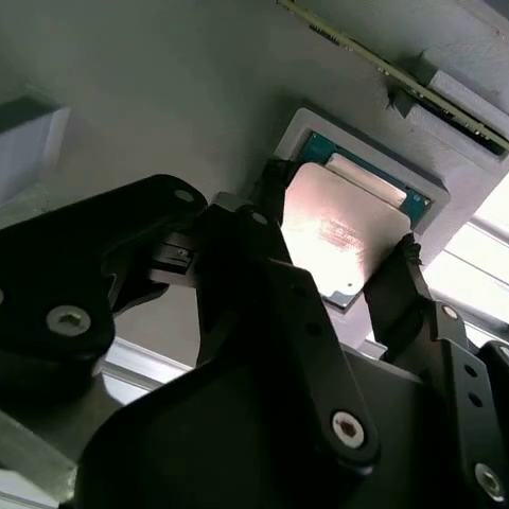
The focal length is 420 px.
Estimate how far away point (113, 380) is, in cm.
21.9
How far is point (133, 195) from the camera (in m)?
0.098
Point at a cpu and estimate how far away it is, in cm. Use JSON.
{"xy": [335, 228], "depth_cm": 14.2}
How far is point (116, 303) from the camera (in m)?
0.096
